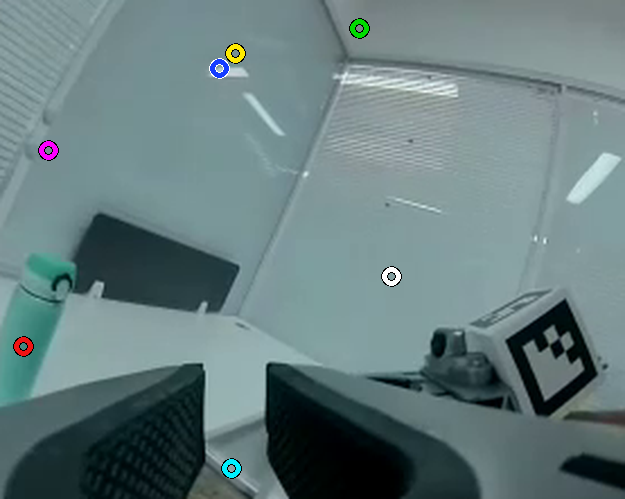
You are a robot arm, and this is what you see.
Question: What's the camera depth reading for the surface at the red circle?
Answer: 296 mm.

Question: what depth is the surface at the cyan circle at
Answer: 1531 mm or so.

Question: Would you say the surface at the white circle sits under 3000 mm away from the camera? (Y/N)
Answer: Y

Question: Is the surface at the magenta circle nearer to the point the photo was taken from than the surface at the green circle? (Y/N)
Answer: Y

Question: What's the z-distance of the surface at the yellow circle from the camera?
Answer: It's about 1097 mm away.

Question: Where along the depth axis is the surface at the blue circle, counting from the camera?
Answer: The surface at the blue circle sits about 1057 mm away.

